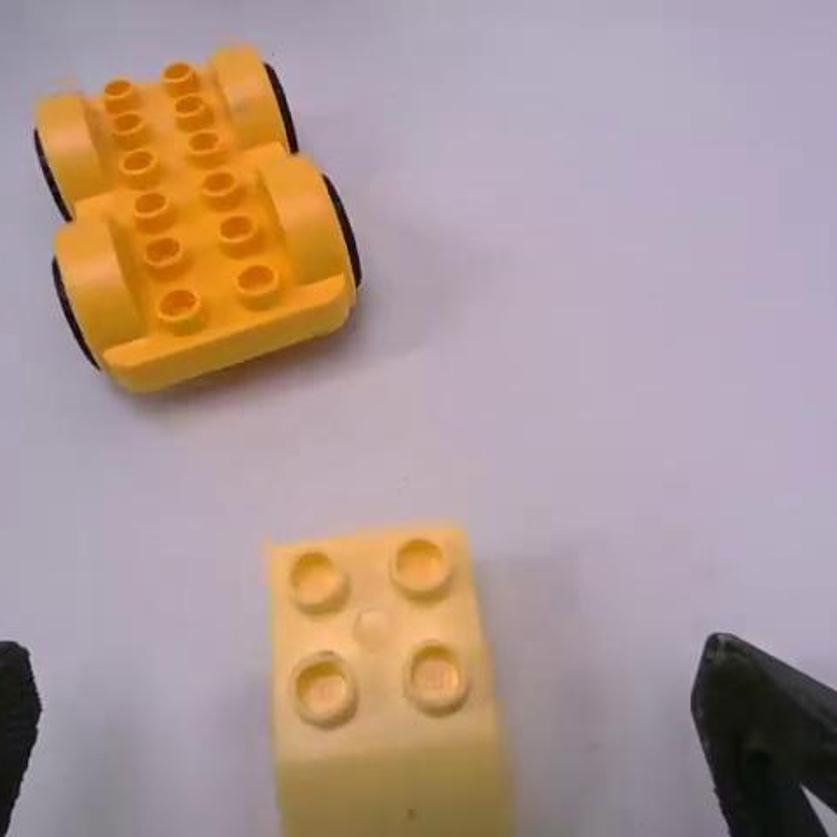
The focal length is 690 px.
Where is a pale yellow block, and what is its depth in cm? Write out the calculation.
Location: (382, 630)
Edges: (270, 693), (493, 679)
Span in the image = √((493 - 270)² + (693 - 679)²) = 223 px
Physical span ≈ 3.1 cm
Depth = focal length · physical span / span in the image = 690 · 3.1 / 223 = 9.6 cm
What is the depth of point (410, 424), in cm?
14.5
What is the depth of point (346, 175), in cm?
18.8
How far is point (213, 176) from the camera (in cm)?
15.0
